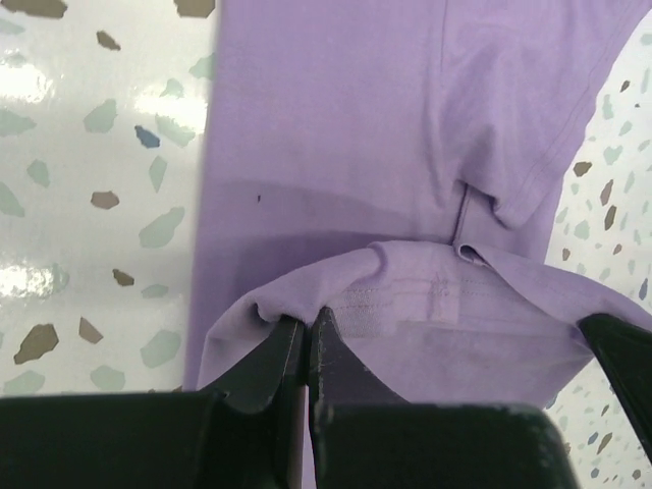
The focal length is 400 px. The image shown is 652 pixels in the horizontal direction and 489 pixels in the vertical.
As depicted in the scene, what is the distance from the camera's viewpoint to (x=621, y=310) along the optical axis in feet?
0.66

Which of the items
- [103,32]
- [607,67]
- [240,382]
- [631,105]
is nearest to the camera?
[240,382]

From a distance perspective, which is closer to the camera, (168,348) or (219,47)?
(219,47)

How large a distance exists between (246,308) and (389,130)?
0.13 meters

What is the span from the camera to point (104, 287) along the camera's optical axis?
6.87 inches

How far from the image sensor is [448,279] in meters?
0.21

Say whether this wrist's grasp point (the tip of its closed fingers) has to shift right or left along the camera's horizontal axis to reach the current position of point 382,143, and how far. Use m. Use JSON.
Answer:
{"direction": "right", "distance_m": 0.035}

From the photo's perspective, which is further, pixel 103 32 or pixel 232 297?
pixel 232 297

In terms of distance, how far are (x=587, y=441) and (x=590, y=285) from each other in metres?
0.28

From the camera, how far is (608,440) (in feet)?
1.34

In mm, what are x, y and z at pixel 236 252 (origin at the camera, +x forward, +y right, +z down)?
(196, -47, 2)

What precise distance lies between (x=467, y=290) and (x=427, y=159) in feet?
0.25

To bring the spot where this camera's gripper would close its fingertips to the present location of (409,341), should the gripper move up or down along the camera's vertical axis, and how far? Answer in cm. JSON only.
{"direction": "down", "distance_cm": 2.7}

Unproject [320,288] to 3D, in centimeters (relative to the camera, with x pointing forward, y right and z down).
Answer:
(14.9, -0.5, 1.5)

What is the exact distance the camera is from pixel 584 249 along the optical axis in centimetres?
31.4

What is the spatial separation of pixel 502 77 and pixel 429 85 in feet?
0.15

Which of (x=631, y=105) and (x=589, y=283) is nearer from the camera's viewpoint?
(x=589, y=283)

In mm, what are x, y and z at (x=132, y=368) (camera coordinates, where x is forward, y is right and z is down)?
(188, -95, 57)

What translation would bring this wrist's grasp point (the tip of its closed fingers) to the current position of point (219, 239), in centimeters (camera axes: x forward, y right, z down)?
(4.2, -4.6, -2.8)

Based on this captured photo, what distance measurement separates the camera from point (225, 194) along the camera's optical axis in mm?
187

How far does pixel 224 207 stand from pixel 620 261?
338 millimetres

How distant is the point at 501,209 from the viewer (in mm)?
248

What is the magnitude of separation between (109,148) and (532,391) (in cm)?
25.6

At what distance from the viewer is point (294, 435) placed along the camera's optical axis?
9.4cm

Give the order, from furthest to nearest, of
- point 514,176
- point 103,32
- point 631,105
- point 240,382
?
point 631,105
point 514,176
point 103,32
point 240,382

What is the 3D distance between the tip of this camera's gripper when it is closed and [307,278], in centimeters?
1.4

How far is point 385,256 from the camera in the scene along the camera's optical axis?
192 millimetres
